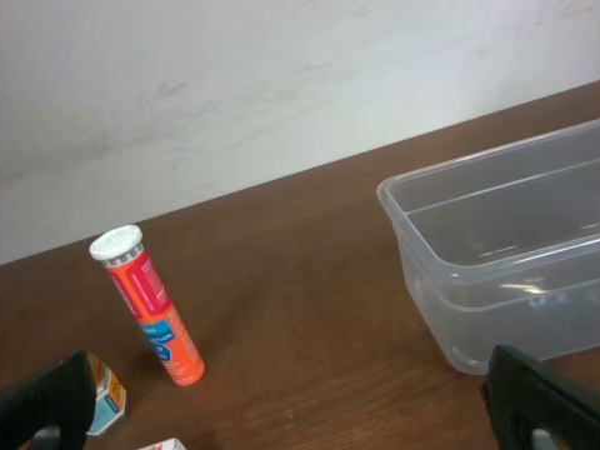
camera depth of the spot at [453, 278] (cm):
22
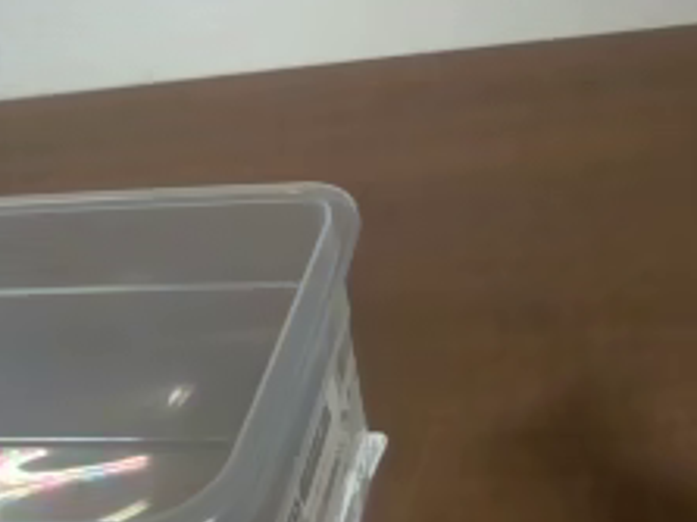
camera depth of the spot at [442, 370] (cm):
38
